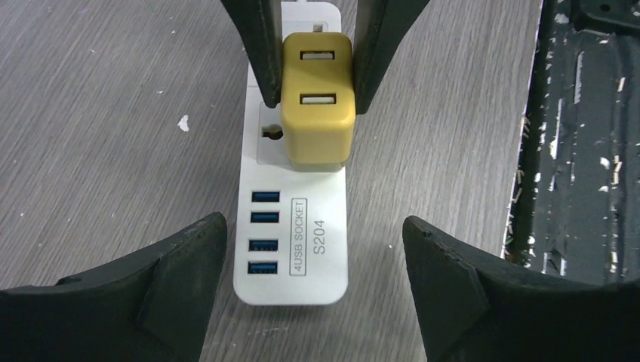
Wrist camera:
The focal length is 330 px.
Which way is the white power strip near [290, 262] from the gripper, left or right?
Left, that's it.
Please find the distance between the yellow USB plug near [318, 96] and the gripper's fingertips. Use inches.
The gap is 2.4 inches.
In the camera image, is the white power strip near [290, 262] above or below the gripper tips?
In the camera image, the white power strip near [290, 262] is below the gripper tips.
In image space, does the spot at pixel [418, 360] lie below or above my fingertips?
In the photo, the spot at pixel [418, 360] is below the fingertips.
